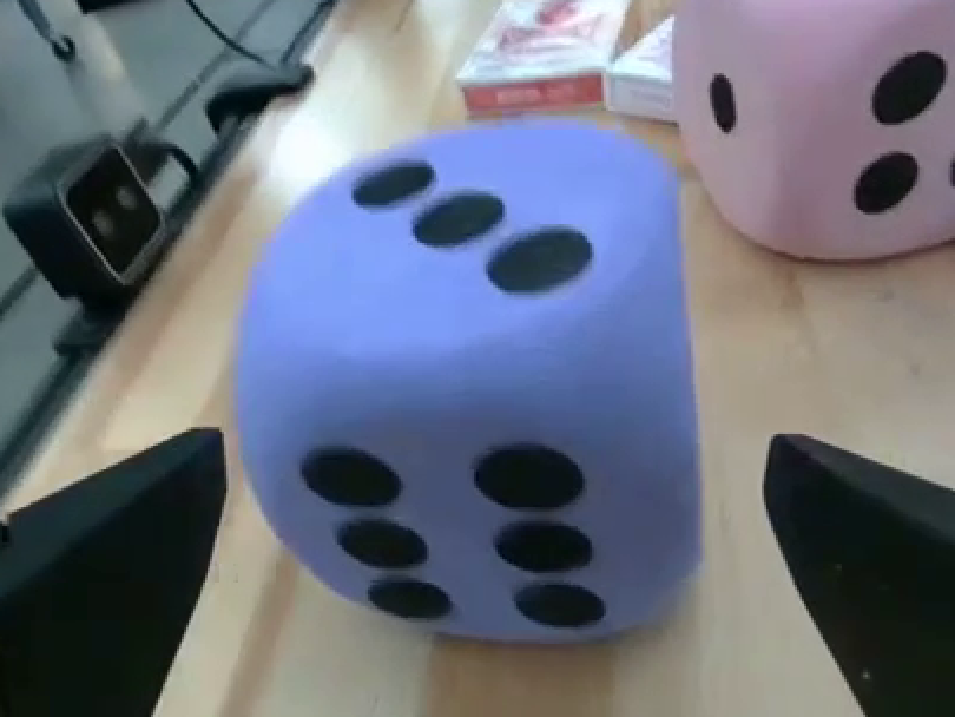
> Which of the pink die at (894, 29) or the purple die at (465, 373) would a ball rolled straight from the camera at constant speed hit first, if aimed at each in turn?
the purple die
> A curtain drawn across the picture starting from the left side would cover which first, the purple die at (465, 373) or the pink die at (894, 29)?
the purple die
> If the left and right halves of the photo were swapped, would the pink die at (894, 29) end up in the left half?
yes
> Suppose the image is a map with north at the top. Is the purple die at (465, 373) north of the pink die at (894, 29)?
no
